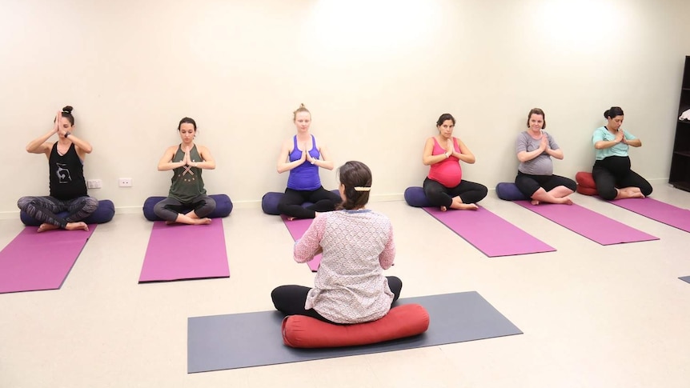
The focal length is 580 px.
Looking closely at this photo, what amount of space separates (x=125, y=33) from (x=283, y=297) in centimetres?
321

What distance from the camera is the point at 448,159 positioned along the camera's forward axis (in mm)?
5844

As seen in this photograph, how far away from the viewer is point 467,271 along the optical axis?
414 centimetres

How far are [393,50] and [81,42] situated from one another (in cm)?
290

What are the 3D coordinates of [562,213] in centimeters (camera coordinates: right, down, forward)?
(213, 19, 565)

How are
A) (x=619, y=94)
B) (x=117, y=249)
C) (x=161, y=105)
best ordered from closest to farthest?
(x=117, y=249), (x=161, y=105), (x=619, y=94)

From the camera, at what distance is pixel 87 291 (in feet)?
12.0

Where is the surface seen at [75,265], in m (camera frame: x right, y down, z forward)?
(-1.91, 0.50, 4.08)

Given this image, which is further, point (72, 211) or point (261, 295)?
point (72, 211)

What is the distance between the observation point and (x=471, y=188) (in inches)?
230

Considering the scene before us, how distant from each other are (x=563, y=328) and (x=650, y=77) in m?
4.55

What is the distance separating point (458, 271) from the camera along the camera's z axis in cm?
413

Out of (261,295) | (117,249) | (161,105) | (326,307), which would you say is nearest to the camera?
(326,307)

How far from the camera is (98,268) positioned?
159 inches

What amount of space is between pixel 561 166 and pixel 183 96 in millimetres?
4223

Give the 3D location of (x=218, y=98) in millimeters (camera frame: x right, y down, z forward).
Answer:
(-1190, -907, 5434)

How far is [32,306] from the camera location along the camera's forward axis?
3.41 meters

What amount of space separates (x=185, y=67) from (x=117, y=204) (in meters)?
1.43

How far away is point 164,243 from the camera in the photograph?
4.55 metres

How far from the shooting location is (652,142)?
6.86 metres

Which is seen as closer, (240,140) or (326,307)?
(326,307)

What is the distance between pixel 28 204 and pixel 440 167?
3.75 meters

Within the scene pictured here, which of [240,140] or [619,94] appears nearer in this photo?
[240,140]
